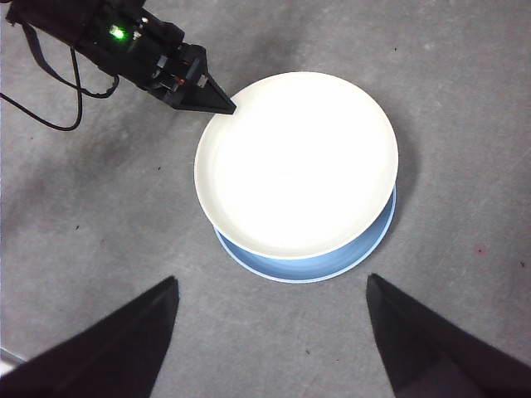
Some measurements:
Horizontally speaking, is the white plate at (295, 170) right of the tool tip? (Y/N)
Y
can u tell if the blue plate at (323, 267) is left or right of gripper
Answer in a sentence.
Compared with the jaws, the blue plate at (323, 267) is off to the right.
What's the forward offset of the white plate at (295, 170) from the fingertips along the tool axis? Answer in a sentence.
Along the gripper's pointing direction, the white plate at (295, 170) lies ahead of the fingertips by 28.7 centimeters.
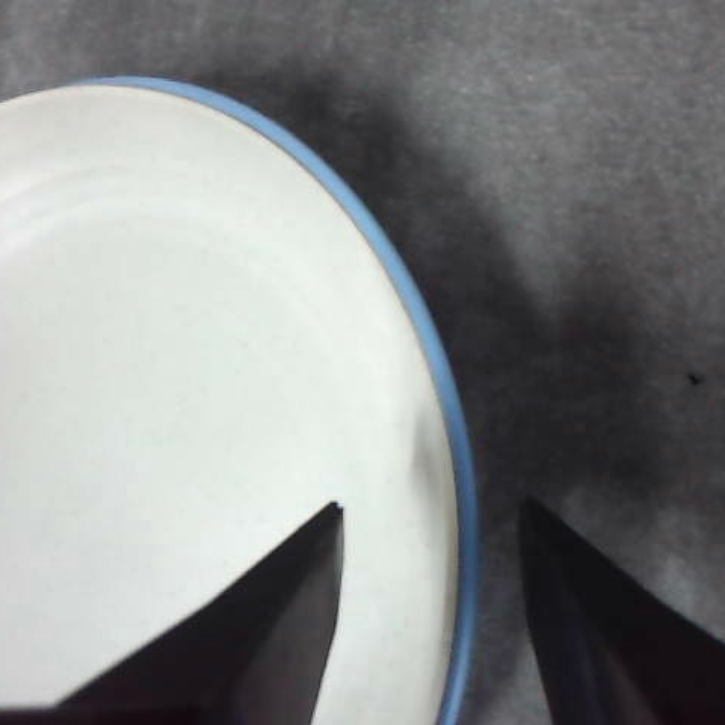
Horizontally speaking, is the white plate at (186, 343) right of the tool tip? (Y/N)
N
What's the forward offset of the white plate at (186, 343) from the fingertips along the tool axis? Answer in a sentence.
Along the gripper's pointing direction, the white plate at (186, 343) lies ahead of the fingertips by 5.3 centimeters.
